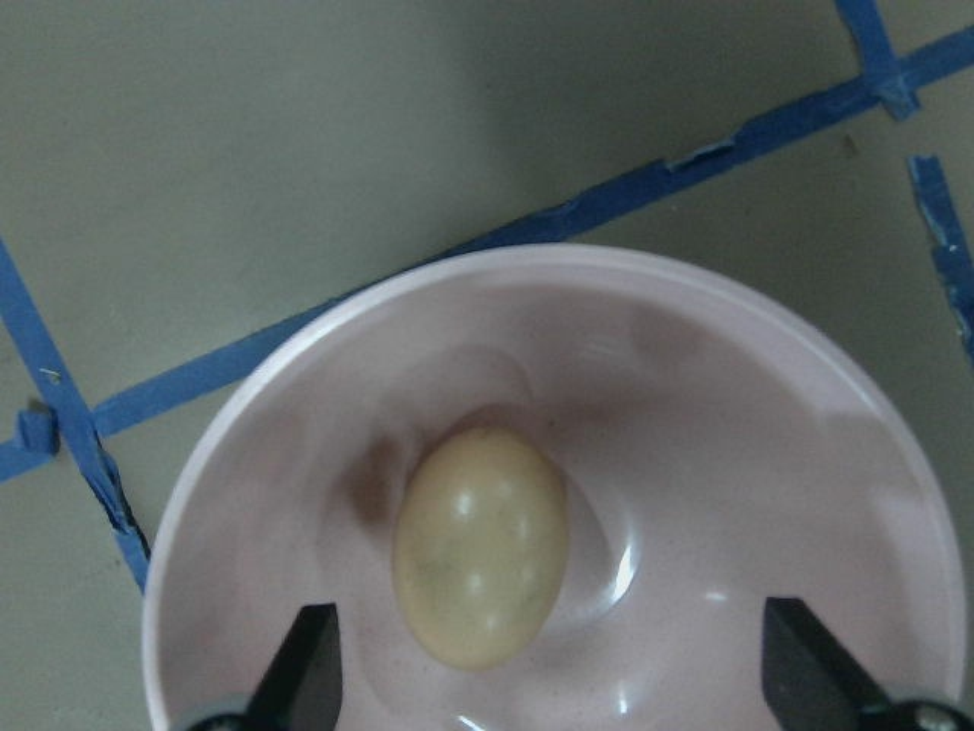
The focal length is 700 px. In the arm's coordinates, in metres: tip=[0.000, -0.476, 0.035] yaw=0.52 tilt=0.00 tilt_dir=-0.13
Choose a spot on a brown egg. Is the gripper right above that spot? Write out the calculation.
Brown egg: at (481, 547)
Spot straight below the gripper: (543, 610)
Gap right in the picture ≈ -0.015 m
Gap up in the picture ≈ 0.017 m
Picture right, in the arm's axes = (cos(yaw), sin(yaw)) = (cos(0.52), sin(0.52)) = (0.868, 0.497)
Picture up, in the arm's axes = (-sin(yaw), cos(yaw)) = (-0.497, 0.868)
Move = gap right × picture right + gap up × picture up = -0.015 × (0.868, 0.497) + 0.017 × (-0.497, 0.868) = (-0.021, 0.007) m
New position = tip + move = (0.000, -0.476) + (-0.021, 0.007) = (-0.021, -0.469) m
Length of the move = √((-0.021)² + 0.007²) = 0.022 m
Lined up (within 0.02 m)? 0.022 ≥ 0.02, so no
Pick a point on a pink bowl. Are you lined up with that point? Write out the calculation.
Pink bowl: at (731, 396)
Spot straight below the gripper: (543, 610)
Gap right in the picture ≈ 0.047 m
Gap up in the picture ≈ 0.048 m
Picture right, in the arm's axes = (cos(yaw), sin(yaw)) = (cos(0.52), sin(0.52)) = (0.868, 0.497)
Picture up, in the arm's axes = (-sin(yaw), cos(yaw)) = (-0.497, 0.868)
Move = gap right × picture right + gap up × picture up = 0.047 × (0.868, 0.497) + 0.048 × (-0.497, 0.868) = (0.017, 0.065) m
New position = tip + move = (0.000, -0.476) + (0.017, 0.065) = (0.017, -0.411) m
Length of the move = √(0.017² + 0.065²) = 0.067 m
Lined up (within 0.02 m)? 0.067 ≥ 0.02, so no
